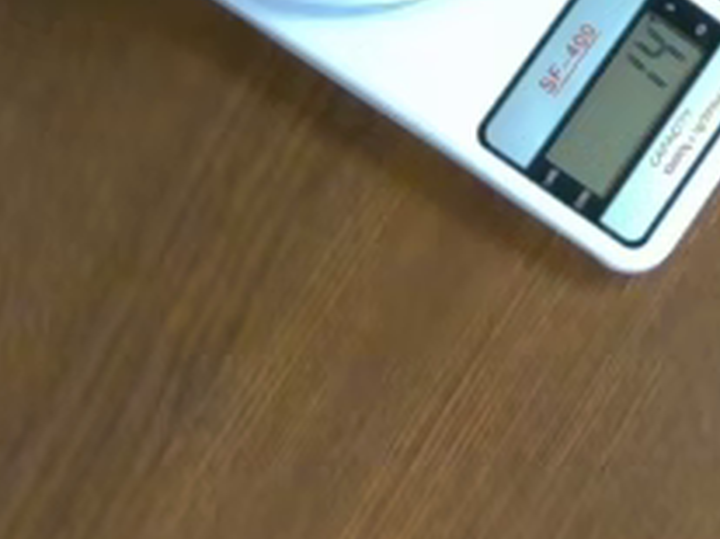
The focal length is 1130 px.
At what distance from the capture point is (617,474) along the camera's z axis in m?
0.311

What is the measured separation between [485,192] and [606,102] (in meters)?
0.046

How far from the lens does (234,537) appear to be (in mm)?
331

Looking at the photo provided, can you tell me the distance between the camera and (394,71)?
31.8cm

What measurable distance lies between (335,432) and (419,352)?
0.107 ft

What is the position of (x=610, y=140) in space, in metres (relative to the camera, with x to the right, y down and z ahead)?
(0.069, -0.036, 0.308)

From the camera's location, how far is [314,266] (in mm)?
339

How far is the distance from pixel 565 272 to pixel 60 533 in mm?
161

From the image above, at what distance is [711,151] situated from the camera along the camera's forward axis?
0.304 meters

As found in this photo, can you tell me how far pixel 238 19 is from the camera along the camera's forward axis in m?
0.356

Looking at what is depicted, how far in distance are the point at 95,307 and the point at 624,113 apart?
163mm

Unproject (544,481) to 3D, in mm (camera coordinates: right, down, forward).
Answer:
(52, 60, 315)

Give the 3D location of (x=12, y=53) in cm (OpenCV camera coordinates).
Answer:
(-10.0, -6.4, 37.0)

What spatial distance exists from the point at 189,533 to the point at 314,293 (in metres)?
0.076

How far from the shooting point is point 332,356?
334mm

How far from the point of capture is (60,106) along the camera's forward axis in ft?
1.193

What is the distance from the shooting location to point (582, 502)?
0.312 metres

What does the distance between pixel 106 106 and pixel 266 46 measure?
5.0cm
